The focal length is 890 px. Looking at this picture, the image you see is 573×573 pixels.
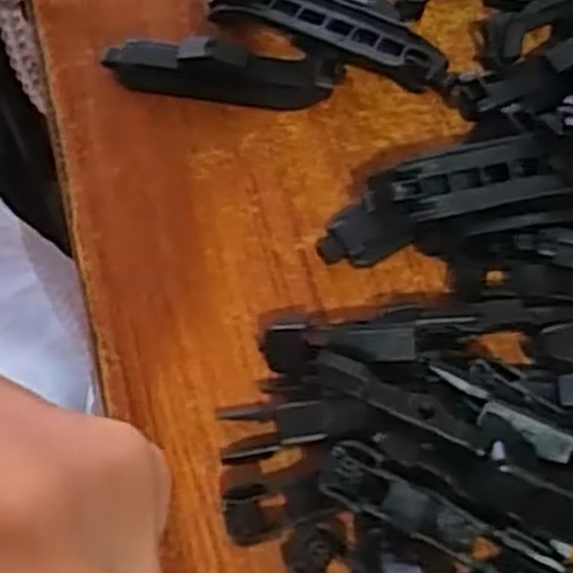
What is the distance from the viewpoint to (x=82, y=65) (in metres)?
0.287

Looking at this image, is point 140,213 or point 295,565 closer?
point 295,565

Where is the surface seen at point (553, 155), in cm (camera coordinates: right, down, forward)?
(7.7, -3.8, 25.2)

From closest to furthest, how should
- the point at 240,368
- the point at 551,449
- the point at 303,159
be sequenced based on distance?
the point at 551,449 < the point at 240,368 < the point at 303,159

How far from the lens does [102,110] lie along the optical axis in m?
0.281

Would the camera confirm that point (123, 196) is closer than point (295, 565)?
No

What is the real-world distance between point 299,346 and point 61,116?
0.356 ft

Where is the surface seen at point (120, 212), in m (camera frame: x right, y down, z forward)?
(-0.050, -0.023, 0.267)

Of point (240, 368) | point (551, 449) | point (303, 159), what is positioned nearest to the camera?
point (551, 449)

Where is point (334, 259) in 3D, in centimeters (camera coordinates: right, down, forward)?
(1.4, -0.8, 25.9)

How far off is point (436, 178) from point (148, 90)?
99 mm

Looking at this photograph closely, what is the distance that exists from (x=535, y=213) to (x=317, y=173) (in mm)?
67

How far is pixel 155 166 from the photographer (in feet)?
0.896

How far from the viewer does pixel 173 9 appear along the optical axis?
0.971 feet

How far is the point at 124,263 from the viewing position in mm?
262

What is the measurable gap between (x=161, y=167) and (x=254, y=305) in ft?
0.176

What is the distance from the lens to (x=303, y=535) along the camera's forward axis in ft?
0.761

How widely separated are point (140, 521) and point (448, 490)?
0.099 meters

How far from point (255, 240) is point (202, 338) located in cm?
3.4

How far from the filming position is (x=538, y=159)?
0.253m

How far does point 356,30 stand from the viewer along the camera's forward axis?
0.275 meters

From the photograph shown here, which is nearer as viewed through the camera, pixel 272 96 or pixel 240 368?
pixel 240 368

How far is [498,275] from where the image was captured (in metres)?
0.259
